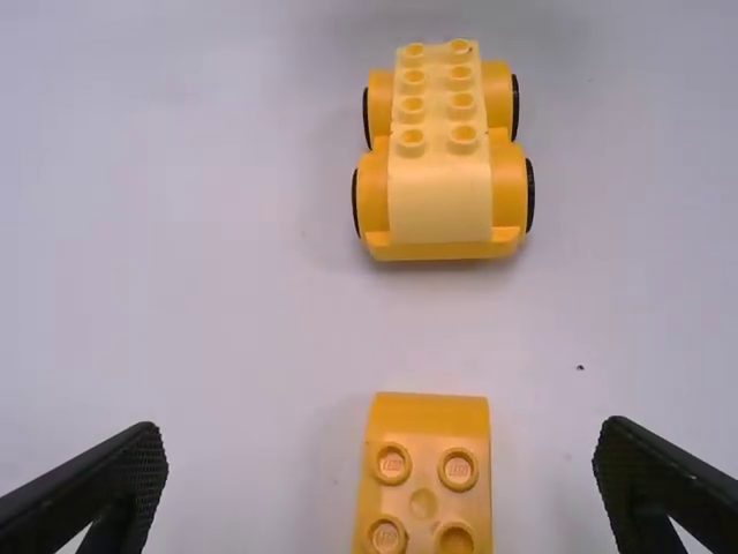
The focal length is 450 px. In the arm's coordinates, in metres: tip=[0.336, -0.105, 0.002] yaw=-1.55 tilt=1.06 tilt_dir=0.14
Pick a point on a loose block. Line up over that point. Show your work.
Loose block: at (423, 463)
Where the gripper would land: (393, 460)
Offset right in the picture ≈ 0.007 m
Offset up in the picture ≈ 0.000 m
Picture right, in the arm's axes = (cos(yaw), sin(yaw)) = (cos(-1.55), sin(-1.55)) = (0.021, -1.000)
Picture up, in the arm's axes = (-sin(yaw), cos(yaw)) = (1.000, 0.021)
Move = offset right × picture right + offset up × picture up = 0.007 × (0.021, -1.000) + 0.000 × (1.000, 0.021) = (0.000, -0.007) m
Goal = tip + move = (0.336, -0.105) + (0.000, -0.007) = (0.336, -0.112) m
Distance to move = √(0.000² + (-0.007)²) = 0.007 m
Already lined up (within 0.02 m)? 0.007 < 0.02, so yes
